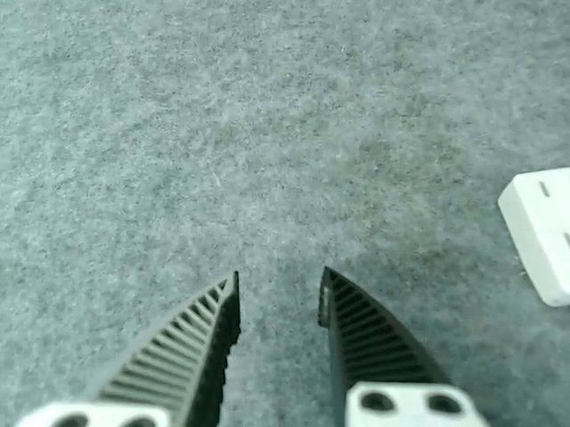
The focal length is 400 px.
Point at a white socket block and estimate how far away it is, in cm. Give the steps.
Position in the image: (535, 200)
Endpoints: (534, 173), (534, 286)
Apparent size = 286 - 173 = 113 px
Physical size ≈ 4.3 cm
Distance = focal length × physical size / apparent size = 400 × 4.3 / 113 = 15.2 cm
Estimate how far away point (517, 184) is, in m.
0.155
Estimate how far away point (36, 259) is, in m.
0.193
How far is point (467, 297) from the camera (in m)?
0.158
